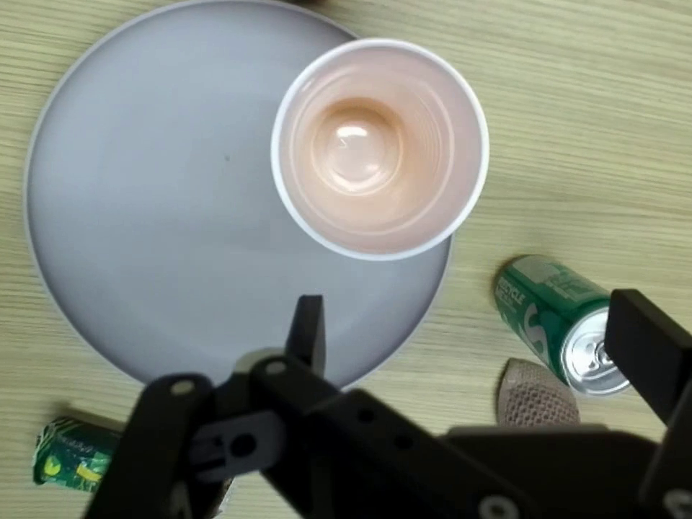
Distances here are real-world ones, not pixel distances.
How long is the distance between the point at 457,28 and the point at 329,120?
9.8 cm

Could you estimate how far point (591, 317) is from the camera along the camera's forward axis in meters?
0.272

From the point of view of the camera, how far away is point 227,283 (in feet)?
1.169

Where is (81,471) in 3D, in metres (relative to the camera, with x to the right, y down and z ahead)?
(-0.179, 0.144, 0.366)

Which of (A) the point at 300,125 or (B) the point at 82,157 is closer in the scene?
(A) the point at 300,125

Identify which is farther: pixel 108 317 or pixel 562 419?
pixel 562 419

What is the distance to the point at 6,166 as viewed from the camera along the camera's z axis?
329 mm

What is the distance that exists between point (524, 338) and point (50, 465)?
32.4cm

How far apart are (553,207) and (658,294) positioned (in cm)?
11.3

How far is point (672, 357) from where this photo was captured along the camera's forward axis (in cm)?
12.2

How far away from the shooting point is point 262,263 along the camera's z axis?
354 millimetres

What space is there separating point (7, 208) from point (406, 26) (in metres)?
0.273

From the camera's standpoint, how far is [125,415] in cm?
38.4

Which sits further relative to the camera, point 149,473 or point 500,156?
point 500,156

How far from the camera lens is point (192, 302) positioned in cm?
35.8

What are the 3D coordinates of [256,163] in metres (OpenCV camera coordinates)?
(-0.056, -0.061, 0.334)

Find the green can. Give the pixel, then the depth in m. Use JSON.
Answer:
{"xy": [543, 310], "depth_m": 0.298}

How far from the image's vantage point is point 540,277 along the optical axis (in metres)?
0.323
